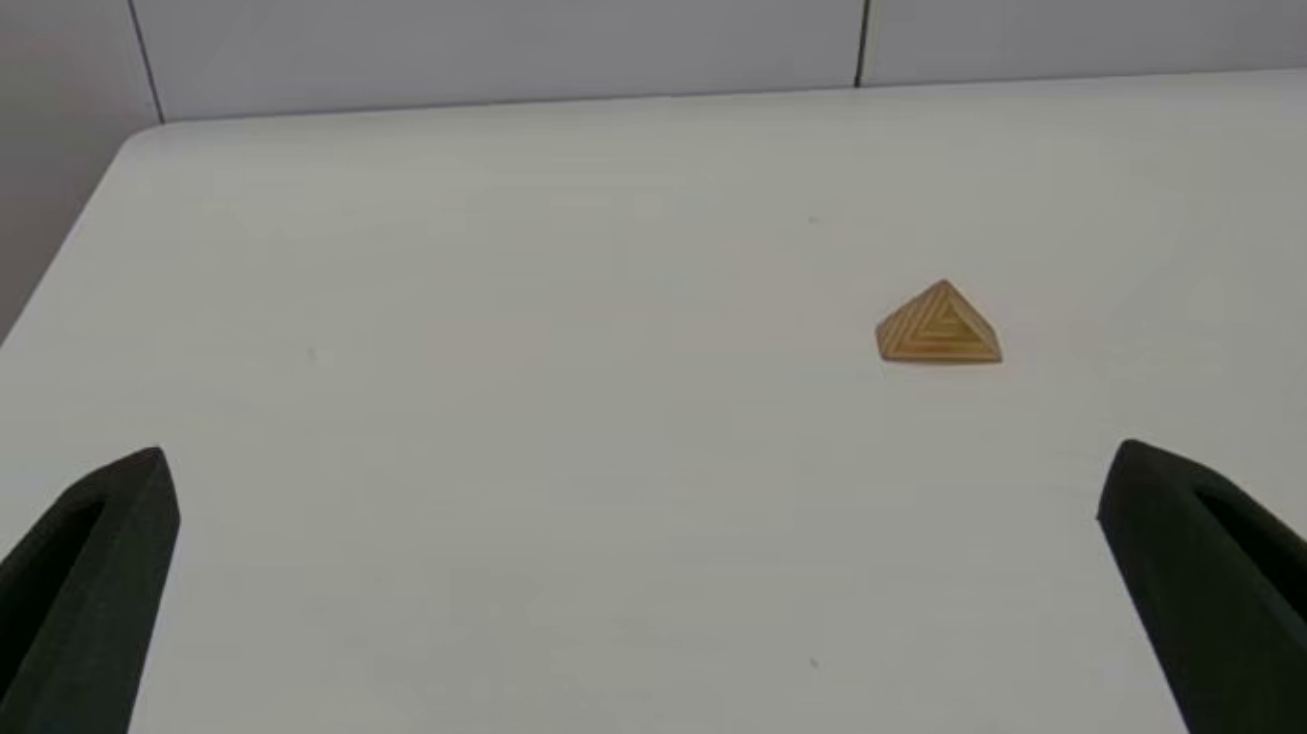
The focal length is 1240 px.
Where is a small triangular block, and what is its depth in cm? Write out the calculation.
Location: (935, 331)
Opposite edges: (881, 322), (986, 322)
Size in pixels = 986 − 881 = 105 px
Actual size ≈ 4.1 cm
Depth = focal length × actual size / size in pixels = 1240 × 4.1 / 105 = 48.4 cm
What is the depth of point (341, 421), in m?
0.480
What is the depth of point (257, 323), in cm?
53.6
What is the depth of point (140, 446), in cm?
47.3
